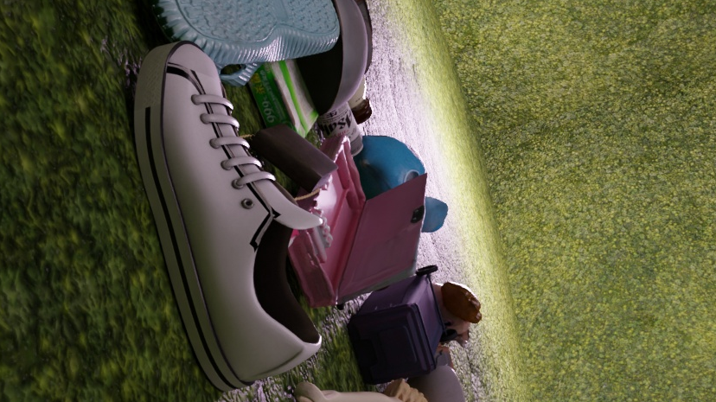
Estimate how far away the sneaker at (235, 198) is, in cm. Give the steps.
Edge pixels: (187, 41), (277, 374)
Physical span across the line of sight ≈ 23.8 cm
Span in pixels = √((277 - 187)² + (374 - 41)²) = 345 px
Focal length ≈ 790 px
Depth = focal length · physical span / span in pixels = 790 · 23.8 / 345 = 54.5 cm
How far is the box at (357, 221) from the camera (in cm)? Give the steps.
Edge pixels: (333, 136), (333, 305)
Physical span across the line of sight ≈ 17.1 cm
Span in pixels = 305 - 136 = 169 px
Depth = focal length · physical span / span in pixels = 790 · 17.1 / 169 = 79.9 cm
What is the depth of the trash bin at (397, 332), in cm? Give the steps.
Edge pixels: (389, 285), (408, 378)
Physical span across the line of sight ≈ 11.2 cm
Span in pixels = √((408 - 389)² + (378 - 285)²) = 95 px
Depth = focal length · physical span / span in pixels = 790 · 11.2 / 95 = 93.1 cm
